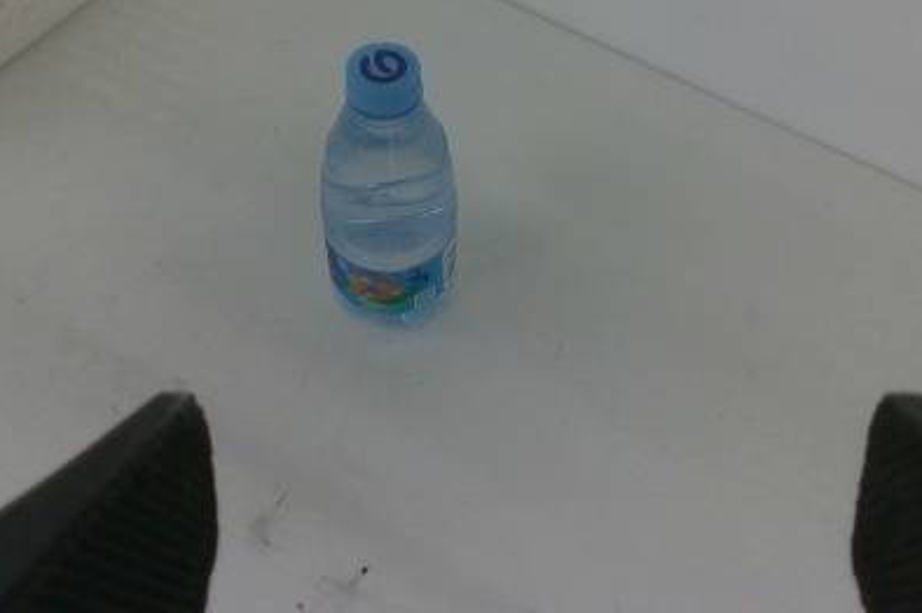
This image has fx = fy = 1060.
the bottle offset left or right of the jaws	left 4.7 cm
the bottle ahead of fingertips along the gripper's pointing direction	33.4 cm
